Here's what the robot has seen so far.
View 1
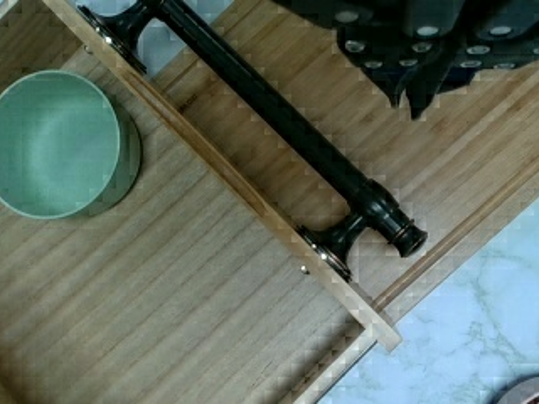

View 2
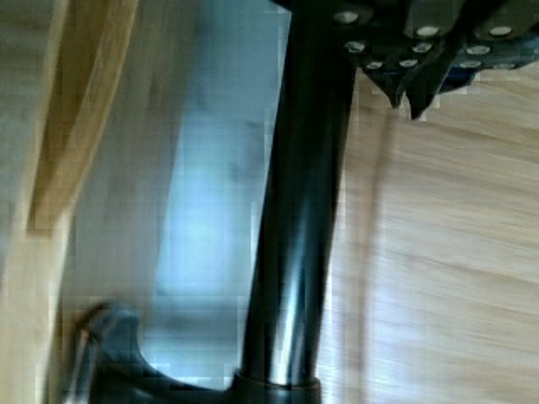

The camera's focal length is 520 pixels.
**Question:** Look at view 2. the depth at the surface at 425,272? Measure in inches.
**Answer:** 8.3 inches.

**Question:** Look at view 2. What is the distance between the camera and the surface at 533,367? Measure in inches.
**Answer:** The surface at 533,367 sits about 8.3 inches away.

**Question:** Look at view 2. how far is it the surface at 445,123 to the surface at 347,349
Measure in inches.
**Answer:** roughly 4.0 inches

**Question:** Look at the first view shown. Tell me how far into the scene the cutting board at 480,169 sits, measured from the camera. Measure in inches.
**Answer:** Roughly 16.3 inches from the viewpoint.

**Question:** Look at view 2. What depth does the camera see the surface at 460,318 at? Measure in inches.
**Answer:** I'd say 8.3 inches.

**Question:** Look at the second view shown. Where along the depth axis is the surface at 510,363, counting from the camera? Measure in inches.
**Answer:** 8.3 inches.

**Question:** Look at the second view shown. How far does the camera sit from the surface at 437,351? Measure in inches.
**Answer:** I'd estimate 8.2 inches.

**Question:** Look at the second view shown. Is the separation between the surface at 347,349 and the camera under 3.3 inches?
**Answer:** no

